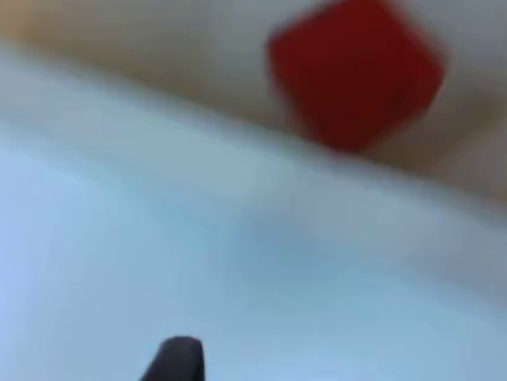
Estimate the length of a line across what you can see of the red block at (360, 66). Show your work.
Actual span ≈ 5.6 cm
Edge pixels: (293, 110), (417, 30)
Span in the image = √((417 − 293)² + (110 − 30)²) = 148 px
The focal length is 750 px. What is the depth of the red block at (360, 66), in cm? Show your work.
Distance from the camera = focal length × actual span / span in the image = 750 × 5.6 / 148 = 28.4 cm
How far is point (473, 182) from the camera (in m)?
0.31
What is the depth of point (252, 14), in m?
0.34
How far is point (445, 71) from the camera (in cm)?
32.2
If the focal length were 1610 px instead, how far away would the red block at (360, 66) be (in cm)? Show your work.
Distance from the camera = focal length × actual span / span in the image = 1610 × 5.6 / 148 = 60.9 cm
